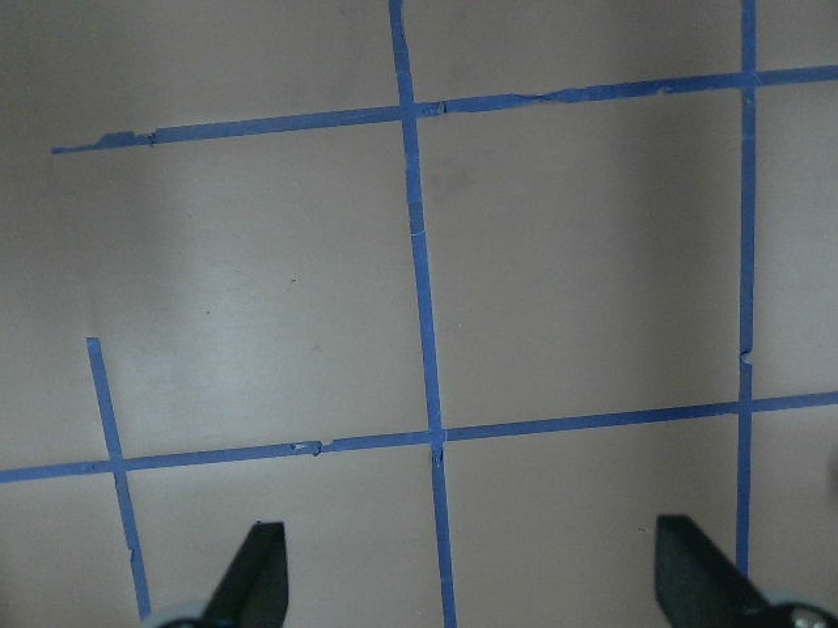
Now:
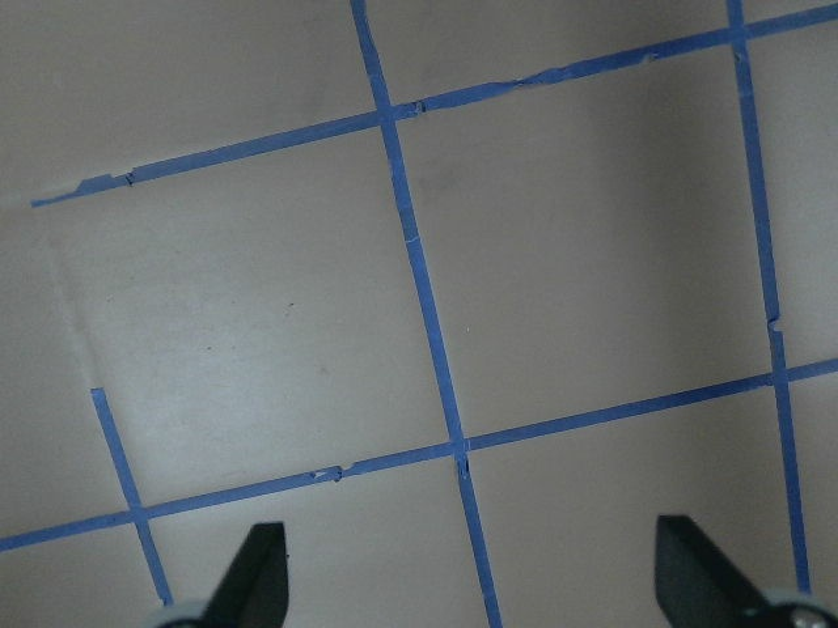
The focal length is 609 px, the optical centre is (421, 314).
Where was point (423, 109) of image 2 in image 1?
[445, 110]
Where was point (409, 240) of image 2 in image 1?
[414, 233]
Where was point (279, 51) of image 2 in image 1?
[313, 36]
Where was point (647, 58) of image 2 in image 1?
[661, 91]
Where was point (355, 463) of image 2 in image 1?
[335, 440]
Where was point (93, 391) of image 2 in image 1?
[89, 340]
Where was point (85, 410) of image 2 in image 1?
[79, 357]
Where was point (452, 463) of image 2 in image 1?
[428, 451]
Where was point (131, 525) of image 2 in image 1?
[109, 474]
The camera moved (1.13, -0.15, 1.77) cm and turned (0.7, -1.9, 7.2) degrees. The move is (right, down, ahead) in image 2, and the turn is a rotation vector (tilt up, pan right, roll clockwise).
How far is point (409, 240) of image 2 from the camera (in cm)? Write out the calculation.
In image 1: (414, 233)
Lens distortion: small
With the camera's turn undone = (414, 233) rotated by (-0.7, 1.9, -7.2) degrees = (425, 241)
Shift in x = 425 - 409 = 16 px
Pixels from centre = 425 - 421 = 4 px
Depth = (focal length · move right - pixels from centre · move ahead) / shift = (609 · 1.13 - 4 · 1.77) / 16 = (688.17 - 7.08) / 16 = 681.09 / 16 = 42.6 cm
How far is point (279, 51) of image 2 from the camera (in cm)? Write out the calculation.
In image 1: (313, 36)
Lens distortion: small
With the camera's turn undone = (313, 36) rotated by (-0.7, 1.9, -7.2) degrees = (301, 61)
Shift in x = 301 - 279 = 22 px
Pixels from centre = 301 - 421 = -120 px
Depth = (focal length · move right - pixels from centre · move ahead) / shift = (609 · 1.13 - (-120) · 1.77) / 22 = (688.17 - (-212.4)) / 22 = 900.57 / 22 = 40.9 cm
